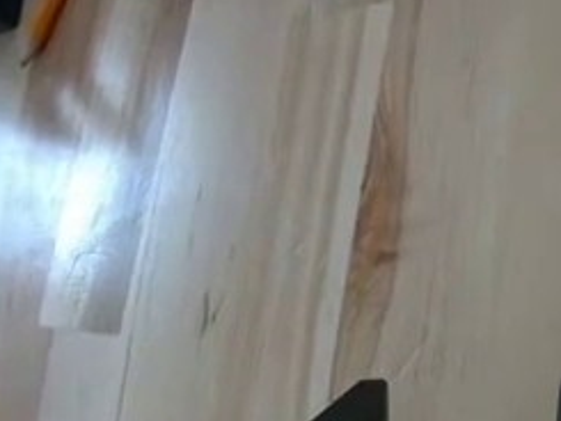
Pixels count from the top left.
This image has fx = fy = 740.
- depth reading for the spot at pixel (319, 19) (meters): 0.248
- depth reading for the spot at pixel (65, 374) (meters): 0.268
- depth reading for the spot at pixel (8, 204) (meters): 0.319
